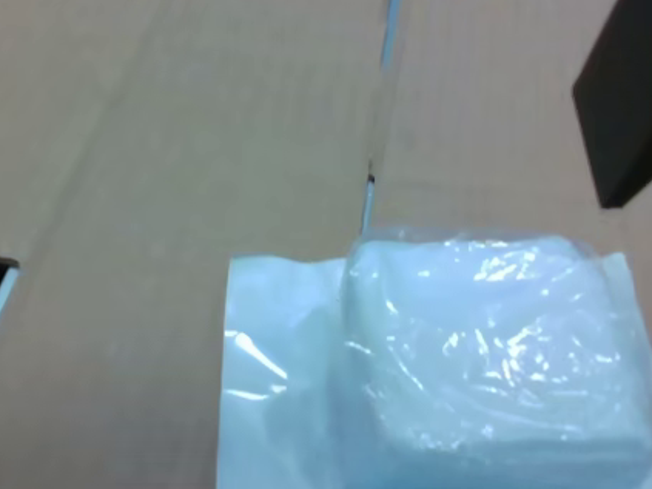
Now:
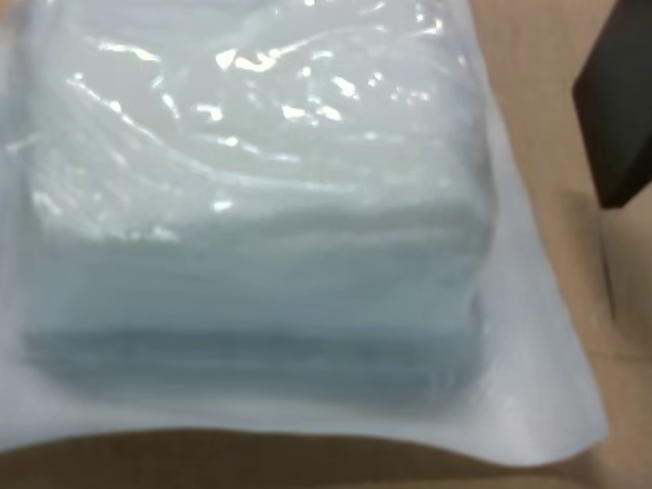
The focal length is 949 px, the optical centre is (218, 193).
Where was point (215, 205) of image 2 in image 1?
[483, 430]
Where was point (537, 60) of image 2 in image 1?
out of view
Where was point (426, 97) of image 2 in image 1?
[615, 366]
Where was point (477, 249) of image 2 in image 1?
[646, 467]
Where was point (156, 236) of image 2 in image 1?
[455, 451]
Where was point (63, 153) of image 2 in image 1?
[394, 391]
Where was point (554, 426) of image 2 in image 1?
out of view
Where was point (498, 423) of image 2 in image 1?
out of view
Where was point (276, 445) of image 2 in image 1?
out of view
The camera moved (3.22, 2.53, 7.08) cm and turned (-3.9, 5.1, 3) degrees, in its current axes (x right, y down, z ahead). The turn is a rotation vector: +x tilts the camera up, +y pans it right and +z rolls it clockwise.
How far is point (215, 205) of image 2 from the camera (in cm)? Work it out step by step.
Match in image 1: (483, 430)
Lens distortion: small
Without the rotation = (483, 430) rotated by (3.9, -5.1, -3) degrees = (401, 347)
Disparity in x = 401 - 215 = 186 px
Pixels from centre = 401 - 218 = 183 px
Depth = (focal length * move right - pixels from centre * move ahead) / disparity = (949 * 3.22 - 183 * 7.08) / 186 = (3055.78 - 1295.64) / 186 = 1760.14 / 186 = 9.5 cm
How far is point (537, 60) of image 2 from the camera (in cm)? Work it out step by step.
Match in image 1: out of view, so can't triangulate
Depth by eye ≈ 14.6 cm
